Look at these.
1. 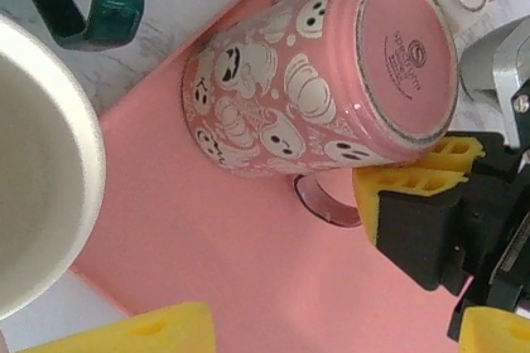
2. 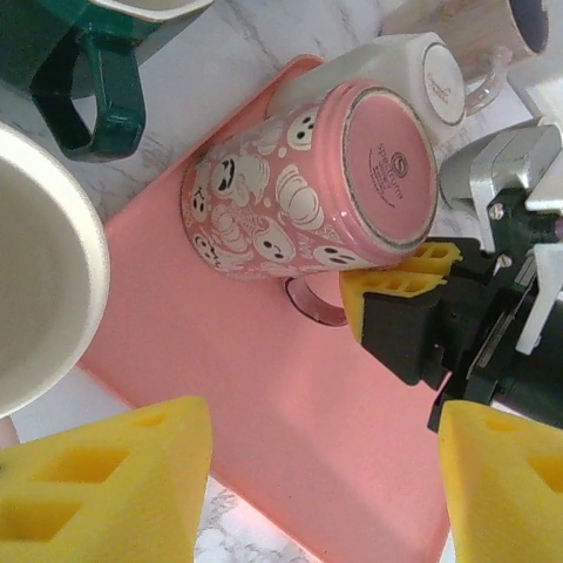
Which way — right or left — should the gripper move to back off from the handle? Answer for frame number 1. Right.
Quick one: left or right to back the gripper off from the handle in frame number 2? Right.
